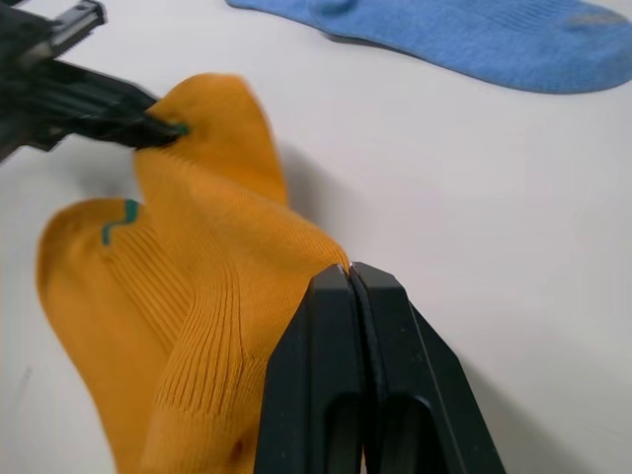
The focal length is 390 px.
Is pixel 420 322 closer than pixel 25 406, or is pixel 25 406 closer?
pixel 420 322

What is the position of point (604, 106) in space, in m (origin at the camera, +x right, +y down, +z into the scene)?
(0.144, -0.065, 0.190)

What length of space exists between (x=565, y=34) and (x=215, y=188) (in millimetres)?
207

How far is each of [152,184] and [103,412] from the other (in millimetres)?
104

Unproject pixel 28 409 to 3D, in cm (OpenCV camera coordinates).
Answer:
(-13.8, 8.3, 18.2)

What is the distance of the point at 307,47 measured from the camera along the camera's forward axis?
27.9 cm

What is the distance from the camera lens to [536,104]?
0.660 ft

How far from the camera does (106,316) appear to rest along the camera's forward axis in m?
0.189

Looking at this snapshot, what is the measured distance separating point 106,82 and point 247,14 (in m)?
0.189

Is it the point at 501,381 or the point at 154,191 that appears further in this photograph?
the point at 154,191

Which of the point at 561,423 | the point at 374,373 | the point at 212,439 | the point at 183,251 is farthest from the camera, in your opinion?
the point at 183,251

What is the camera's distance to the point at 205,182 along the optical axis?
161 mm

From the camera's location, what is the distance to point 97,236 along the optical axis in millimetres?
220

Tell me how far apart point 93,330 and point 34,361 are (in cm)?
4.2

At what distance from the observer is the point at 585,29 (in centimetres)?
20.6

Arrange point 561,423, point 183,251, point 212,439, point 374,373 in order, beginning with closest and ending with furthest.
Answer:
point 374,373
point 212,439
point 561,423
point 183,251

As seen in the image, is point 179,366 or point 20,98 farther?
point 20,98

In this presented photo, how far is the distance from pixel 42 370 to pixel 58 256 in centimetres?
6.2

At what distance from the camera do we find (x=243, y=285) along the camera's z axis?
129 mm

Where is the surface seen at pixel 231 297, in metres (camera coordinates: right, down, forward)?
(-0.028, 0.021, 0.127)

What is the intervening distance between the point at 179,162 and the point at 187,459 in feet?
0.414

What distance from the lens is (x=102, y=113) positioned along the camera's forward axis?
0.177m

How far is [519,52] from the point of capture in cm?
21.4
